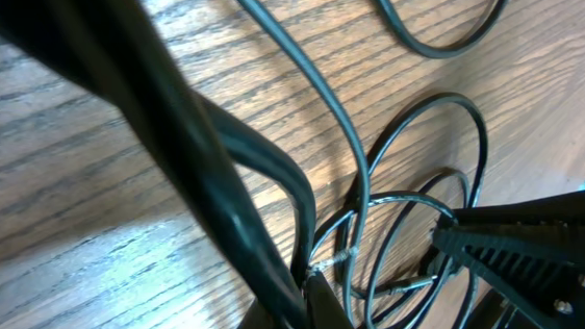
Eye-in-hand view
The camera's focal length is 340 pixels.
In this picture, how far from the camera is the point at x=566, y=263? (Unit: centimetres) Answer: 15
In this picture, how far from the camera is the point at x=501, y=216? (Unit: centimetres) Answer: 16
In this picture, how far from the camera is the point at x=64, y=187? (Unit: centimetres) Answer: 8
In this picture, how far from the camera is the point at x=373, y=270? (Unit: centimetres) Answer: 19
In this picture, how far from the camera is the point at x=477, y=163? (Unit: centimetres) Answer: 24
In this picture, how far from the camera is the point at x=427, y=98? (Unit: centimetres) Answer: 16
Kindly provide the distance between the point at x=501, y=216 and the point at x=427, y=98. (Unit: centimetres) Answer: 7
